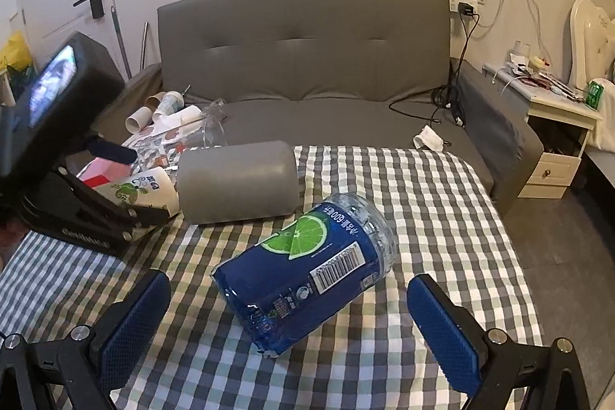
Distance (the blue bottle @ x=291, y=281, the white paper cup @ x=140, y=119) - 40 in.
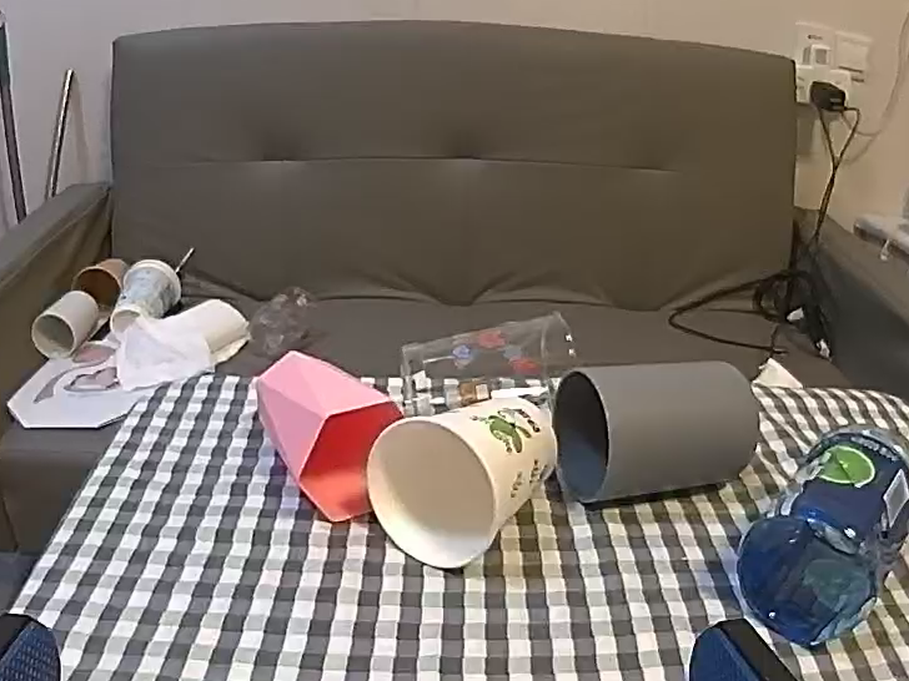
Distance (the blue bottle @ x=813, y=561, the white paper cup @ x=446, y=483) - 7 in.
